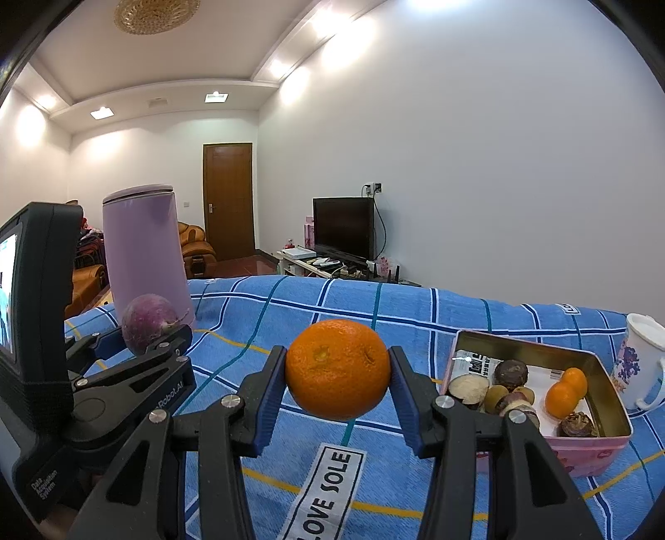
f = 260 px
Taking depth into account, the surface at (481, 192) and the surface at (200, 246) are 328.5 cm apart.
The estimated depth of the surface at (514, 129) from the camera is 85.1 cm.
The Euclidean distance from the surface at (390, 152) to the surface at (514, 129) measures 90.5 cm.
